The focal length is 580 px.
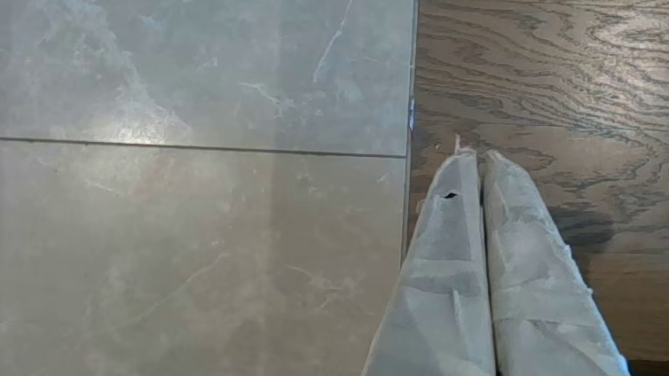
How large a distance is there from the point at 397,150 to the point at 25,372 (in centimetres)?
47.7

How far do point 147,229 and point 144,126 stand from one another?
0.362 ft

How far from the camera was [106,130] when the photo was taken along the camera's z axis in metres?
0.66

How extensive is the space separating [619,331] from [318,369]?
0.32 m

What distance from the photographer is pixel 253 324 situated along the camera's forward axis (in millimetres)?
624

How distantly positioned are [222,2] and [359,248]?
301 mm

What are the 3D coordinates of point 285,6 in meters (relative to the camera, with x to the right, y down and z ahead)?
(-0.048, -0.192, 0.624)

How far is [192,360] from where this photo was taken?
0.64 metres

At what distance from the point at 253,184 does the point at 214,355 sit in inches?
7.39

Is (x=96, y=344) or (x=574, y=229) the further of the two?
(x=96, y=344)

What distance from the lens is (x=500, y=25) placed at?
580 millimetres

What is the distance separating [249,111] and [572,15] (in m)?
0.35

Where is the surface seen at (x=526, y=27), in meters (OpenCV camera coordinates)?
(0.202, -0.168, 0.575)

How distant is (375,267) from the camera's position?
1.970 ft

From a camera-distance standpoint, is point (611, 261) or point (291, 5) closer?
point (611, 261)

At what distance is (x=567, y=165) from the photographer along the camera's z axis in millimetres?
565

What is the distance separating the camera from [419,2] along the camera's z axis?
0.60m

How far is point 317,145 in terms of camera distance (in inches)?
24.20

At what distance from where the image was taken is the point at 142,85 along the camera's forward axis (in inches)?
25.68

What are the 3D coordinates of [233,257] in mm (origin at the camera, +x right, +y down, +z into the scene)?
(-102, 74, 629)

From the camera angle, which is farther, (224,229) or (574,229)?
(224,229)
